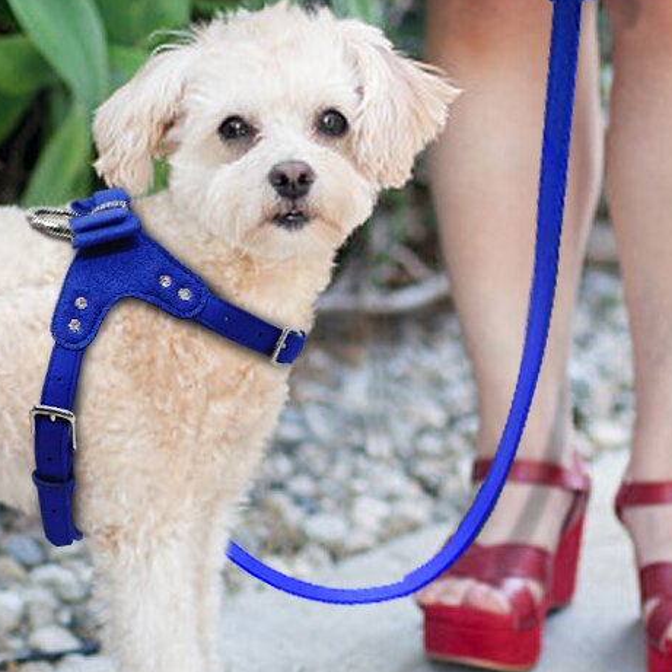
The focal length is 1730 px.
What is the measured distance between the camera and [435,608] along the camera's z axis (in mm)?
2505

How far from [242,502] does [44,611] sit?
2.12 ft

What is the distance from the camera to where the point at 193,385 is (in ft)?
6.80

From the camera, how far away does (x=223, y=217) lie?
2.00 metres

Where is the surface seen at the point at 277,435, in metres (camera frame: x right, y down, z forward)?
(-0.12, 0.20, 3.57)

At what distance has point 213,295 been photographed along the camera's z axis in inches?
81.5

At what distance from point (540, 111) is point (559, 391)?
0.42m

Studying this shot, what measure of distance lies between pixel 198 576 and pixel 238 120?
2.04 ft

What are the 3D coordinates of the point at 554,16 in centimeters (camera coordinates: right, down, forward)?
(27, -40, 220)

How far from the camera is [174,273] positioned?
81.1 inches

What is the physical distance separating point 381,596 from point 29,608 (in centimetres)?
78

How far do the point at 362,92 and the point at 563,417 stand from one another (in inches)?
30.3

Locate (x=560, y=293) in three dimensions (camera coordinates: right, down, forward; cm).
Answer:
(33, -6, 262)

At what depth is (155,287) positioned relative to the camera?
205cm

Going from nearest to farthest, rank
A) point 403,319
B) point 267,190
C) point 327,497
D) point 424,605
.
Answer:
point 267,190 < point 424,605 < point 327,497 < point 403,319

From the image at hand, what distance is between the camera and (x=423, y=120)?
2.11 metres

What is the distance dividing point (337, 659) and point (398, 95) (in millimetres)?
933

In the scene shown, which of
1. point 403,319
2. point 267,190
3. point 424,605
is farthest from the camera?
point 403,319

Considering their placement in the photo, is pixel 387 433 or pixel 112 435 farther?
pixel 387 433

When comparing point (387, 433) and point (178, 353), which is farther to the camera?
point (387, 433)

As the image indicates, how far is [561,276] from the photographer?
2.61 metres

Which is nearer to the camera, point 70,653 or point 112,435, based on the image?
point 112,435

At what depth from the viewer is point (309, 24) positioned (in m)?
2.08
